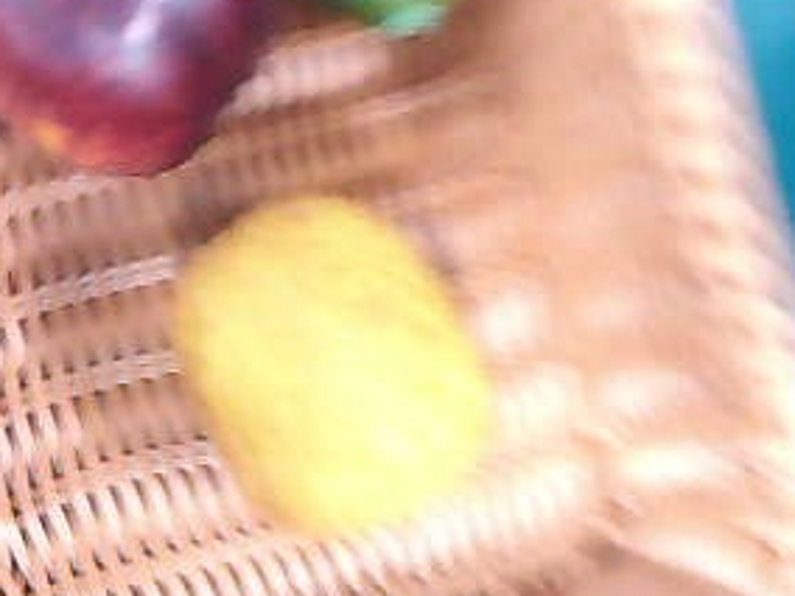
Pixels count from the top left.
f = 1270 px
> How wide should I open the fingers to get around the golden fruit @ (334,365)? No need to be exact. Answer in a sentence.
To grasp the golden fruit @ (334,365), the gripper must open about 0.05 m.
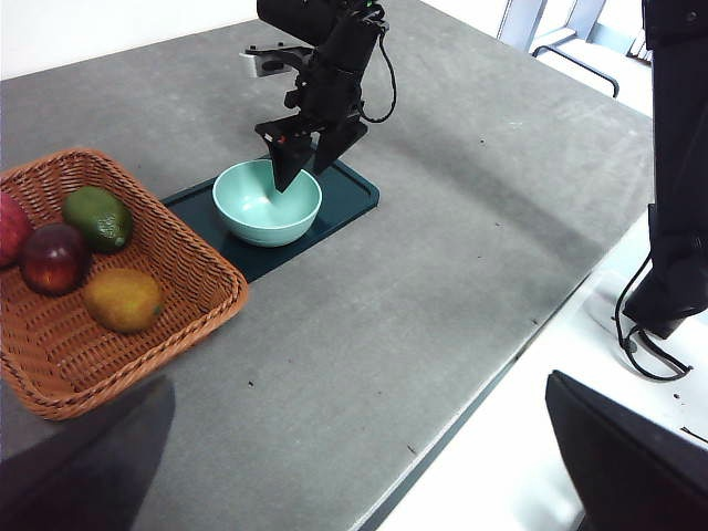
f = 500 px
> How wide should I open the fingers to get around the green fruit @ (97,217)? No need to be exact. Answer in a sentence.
To grasp the green fruit @ (97,217), the gripper must open about 0.05 m.
